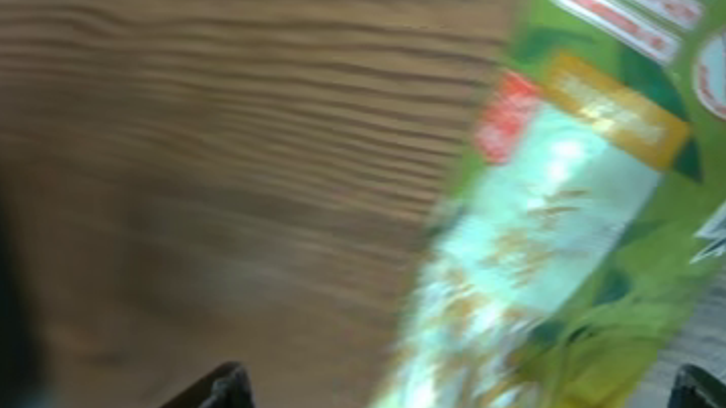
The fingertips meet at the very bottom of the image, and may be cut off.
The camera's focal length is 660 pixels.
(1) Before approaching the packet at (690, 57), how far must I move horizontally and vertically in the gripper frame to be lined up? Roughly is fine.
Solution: right by 4cm, up by 4cm
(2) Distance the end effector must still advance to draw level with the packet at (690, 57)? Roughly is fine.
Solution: 3cm
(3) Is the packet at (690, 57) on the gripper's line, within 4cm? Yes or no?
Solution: no
